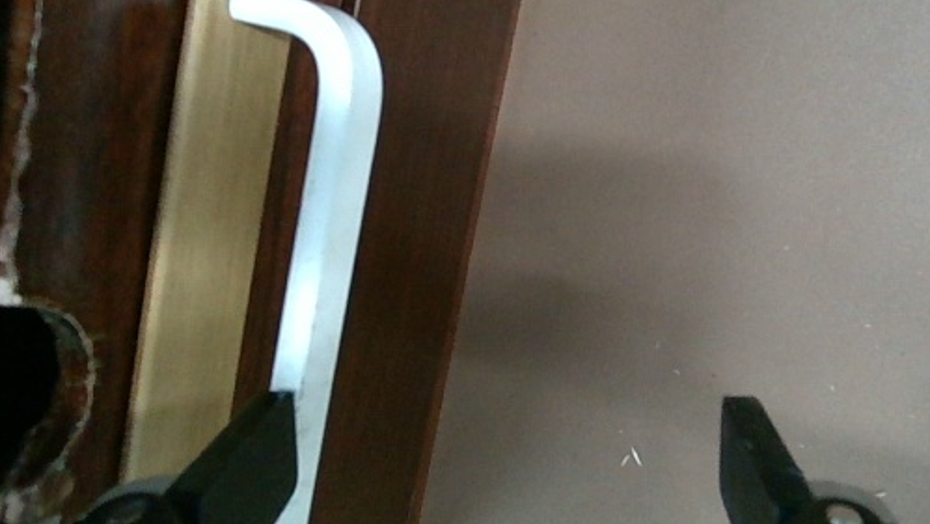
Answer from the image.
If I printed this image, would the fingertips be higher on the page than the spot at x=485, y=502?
Yes.
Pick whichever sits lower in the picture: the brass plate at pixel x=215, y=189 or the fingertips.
In the picture, the fingertips appear lower than the brass plate at pixel x=215, y=189.
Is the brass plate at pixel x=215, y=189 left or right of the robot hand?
The brass plate at pixel x=215, y=189? left.
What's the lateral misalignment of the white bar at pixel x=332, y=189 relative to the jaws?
3.3 centimetres to the left, roughly.
